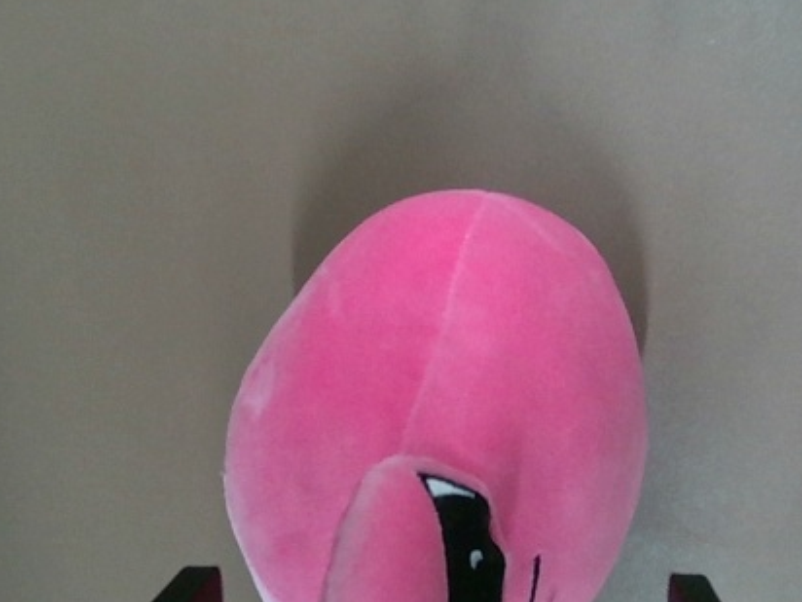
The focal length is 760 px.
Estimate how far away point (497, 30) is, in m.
0.258
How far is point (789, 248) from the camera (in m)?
0.257
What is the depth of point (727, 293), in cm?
26.7
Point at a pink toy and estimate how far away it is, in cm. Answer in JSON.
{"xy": [435, 462], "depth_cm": 16.6}
